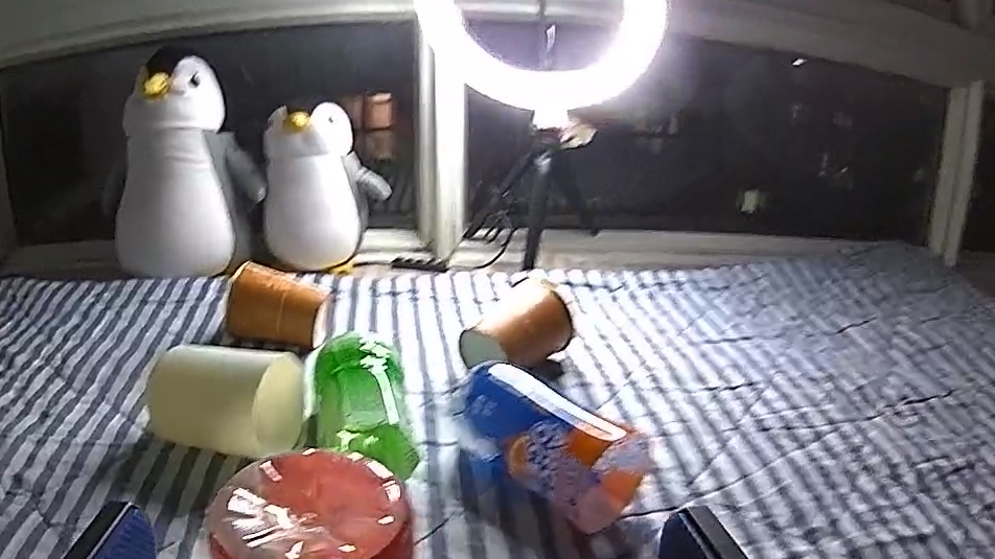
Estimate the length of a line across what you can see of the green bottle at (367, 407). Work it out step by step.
True size: about 5.9 cm
Endpoints: (315, 418), (403, 401)
Apparent size = sqrt((403 - 315)^2 + (418 - 401)^2) = 90 px
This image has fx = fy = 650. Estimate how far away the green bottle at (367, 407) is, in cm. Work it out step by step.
Depth = focal length * true size / apparent size = 650 * 5.9 / 90 = 42.6 cm
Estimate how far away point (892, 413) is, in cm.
44.2
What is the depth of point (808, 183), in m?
0.85
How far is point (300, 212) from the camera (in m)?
0.76
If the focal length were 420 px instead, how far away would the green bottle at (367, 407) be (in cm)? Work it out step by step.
Depth = focal length * true size / apparent size = 420 * 5.9 / 90 = 27.5 cm
